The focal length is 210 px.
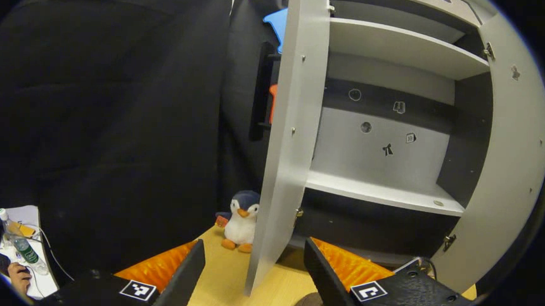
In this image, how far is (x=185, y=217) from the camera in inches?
34.00

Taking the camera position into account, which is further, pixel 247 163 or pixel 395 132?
pixel 247 163

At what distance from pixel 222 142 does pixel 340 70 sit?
711mm

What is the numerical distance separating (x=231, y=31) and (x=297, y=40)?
98.0 centimetres

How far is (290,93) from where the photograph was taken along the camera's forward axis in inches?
7.45

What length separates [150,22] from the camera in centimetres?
49.1

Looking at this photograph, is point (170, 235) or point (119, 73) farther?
point (170, 235)

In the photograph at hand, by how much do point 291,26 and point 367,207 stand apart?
25.38 inches

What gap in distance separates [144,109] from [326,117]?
0.643 meters

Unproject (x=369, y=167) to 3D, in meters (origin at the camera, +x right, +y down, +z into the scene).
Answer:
(0.343, 0.056, 0.659)

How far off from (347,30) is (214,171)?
911 mm

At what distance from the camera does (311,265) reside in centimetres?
12.4

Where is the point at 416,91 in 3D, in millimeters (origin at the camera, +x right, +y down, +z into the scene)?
(502, -241, 543)

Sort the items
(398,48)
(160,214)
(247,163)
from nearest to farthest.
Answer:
1. (398,48)
2. (160,214)
3. (247,163)

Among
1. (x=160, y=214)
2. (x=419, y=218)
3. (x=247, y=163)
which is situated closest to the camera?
(x=419, y=218)

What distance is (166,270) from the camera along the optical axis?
86 millimetres

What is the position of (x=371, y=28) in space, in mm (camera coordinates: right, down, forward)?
(246, -343, 356)

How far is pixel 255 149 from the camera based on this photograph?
1.037m

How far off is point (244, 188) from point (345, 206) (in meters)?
0.625

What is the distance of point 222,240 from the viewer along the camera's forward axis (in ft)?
1.854

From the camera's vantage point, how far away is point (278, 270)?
473mm

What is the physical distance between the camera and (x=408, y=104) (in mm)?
564
